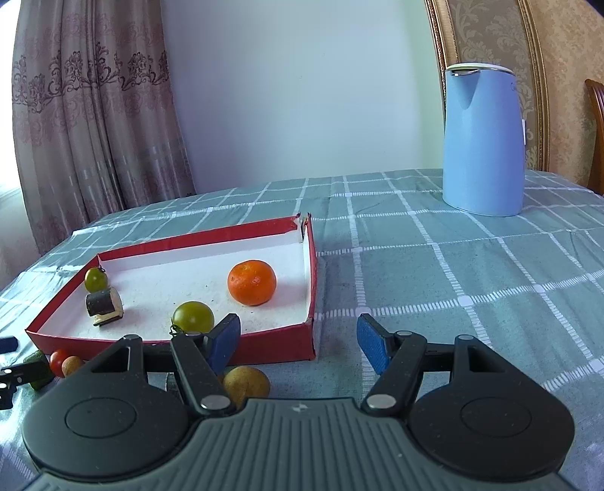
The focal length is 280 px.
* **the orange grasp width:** 0.044 metres
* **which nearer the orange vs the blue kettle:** the orange
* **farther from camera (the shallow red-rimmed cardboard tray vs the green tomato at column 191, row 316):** the shallow red-rimmed cardboard tray
